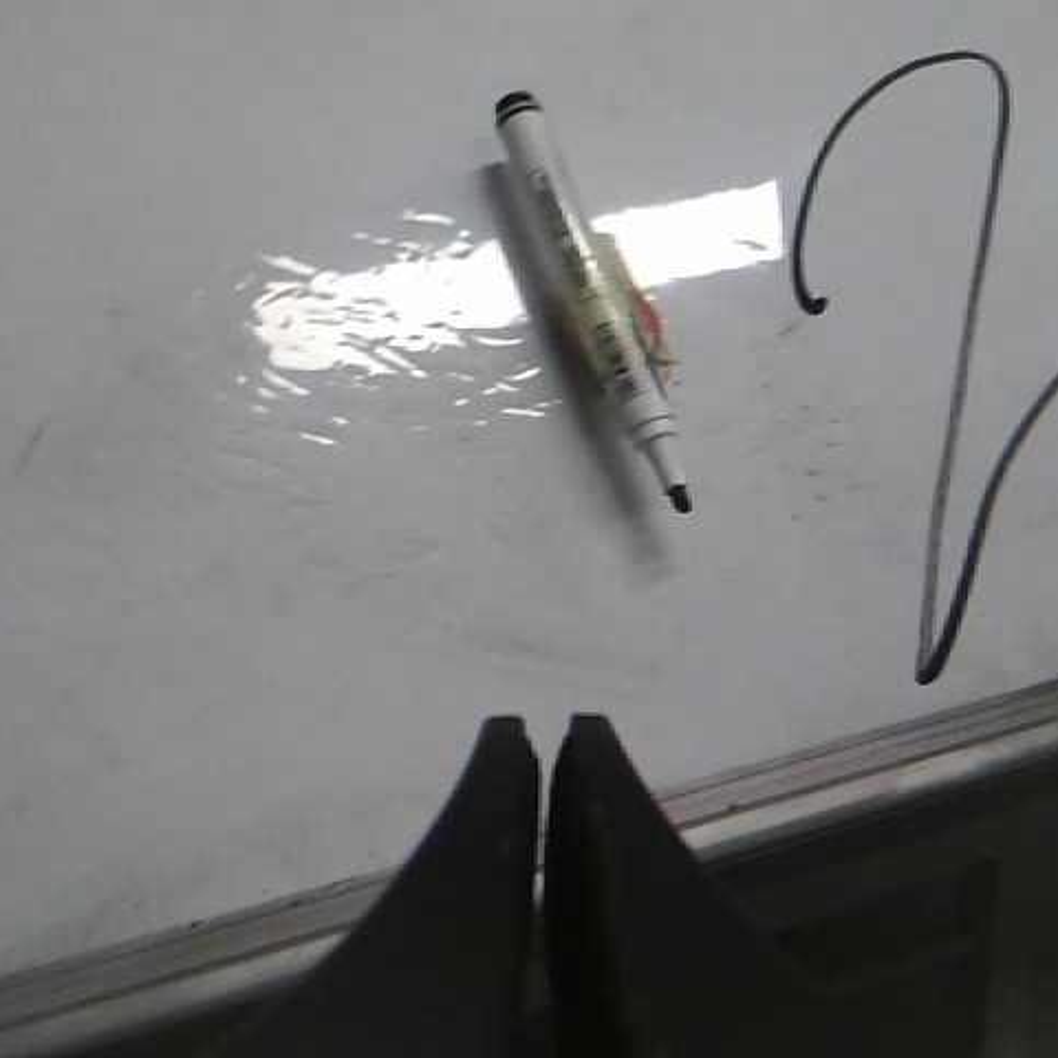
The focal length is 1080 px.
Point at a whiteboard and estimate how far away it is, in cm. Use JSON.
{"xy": [232, 505], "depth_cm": 27.2}
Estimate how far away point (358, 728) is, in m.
0.259
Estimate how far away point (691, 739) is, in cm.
27.4
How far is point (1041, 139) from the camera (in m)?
0.367
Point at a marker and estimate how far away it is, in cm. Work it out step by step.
Position in the image: (600, 296)
Edge pixels: (568, 319), (631, 284)
Apparent span = sqrt((631 - 568)^2 + (319 - 284)^2) = 72 px
Actual span: about 2.1 cm
Distance = focal length * actual span / apparent span = 1080 * 2.1 / 72 = 31.5 cm
